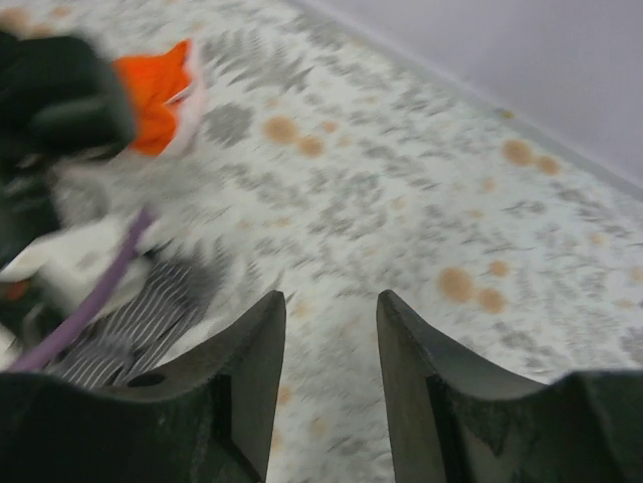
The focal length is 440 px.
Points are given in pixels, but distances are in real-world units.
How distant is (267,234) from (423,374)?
1.265 feet

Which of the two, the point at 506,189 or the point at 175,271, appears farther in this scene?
the point at 506,189

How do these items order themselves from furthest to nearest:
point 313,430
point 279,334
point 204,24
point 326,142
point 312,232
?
1. point 204,24
2. point 326,142
3. point 312,232
4. point 313,430
5. point 279,334

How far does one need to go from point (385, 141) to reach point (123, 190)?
11.70 inches

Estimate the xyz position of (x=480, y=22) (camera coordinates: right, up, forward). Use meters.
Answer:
(0.180, 0.247, 0.485)

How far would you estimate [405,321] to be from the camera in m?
0.109

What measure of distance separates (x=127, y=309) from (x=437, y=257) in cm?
31.4

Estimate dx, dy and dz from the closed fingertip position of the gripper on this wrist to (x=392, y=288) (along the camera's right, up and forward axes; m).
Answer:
(0.070, -0.028, 0.295)

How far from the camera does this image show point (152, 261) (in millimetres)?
269

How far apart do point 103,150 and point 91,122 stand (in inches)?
0.88

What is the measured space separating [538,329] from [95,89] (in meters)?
0.439

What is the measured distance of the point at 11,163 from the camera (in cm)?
26.9

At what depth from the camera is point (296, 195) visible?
476 mm

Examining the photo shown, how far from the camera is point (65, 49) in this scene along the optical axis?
0.253m

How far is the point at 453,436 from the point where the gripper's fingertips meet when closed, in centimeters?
9.7

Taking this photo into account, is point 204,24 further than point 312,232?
Yes

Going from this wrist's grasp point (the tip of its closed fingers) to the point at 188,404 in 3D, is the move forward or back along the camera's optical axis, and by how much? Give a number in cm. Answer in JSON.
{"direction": "back", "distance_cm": 9.3}

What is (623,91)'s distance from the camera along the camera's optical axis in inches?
17.91

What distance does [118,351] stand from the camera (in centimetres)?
38.9

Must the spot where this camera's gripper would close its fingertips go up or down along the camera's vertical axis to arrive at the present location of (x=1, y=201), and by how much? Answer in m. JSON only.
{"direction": "up", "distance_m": 0.044}

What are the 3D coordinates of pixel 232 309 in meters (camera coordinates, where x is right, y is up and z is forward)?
(-0.085, -0.065, 0.418)

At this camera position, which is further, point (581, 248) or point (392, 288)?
point (581, 248)

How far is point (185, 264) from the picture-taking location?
43.2 cm

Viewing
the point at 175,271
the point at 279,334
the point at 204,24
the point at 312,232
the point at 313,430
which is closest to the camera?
the point at 279,334

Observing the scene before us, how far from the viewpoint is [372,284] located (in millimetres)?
443

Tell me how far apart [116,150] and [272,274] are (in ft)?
0.647

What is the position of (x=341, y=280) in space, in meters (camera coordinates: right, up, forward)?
(0.020, -0.039, 0.441)
